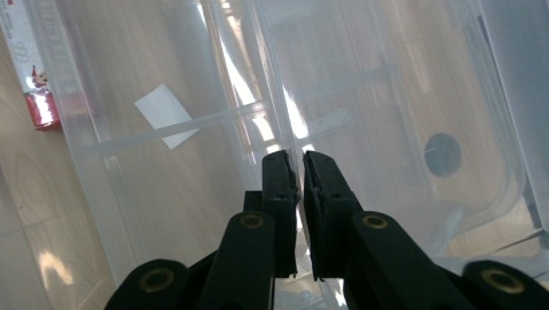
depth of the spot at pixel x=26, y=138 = 24 cm.
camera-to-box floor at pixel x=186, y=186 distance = 26 cm.
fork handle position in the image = No fork handle in view.
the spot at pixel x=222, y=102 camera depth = 27 cm.
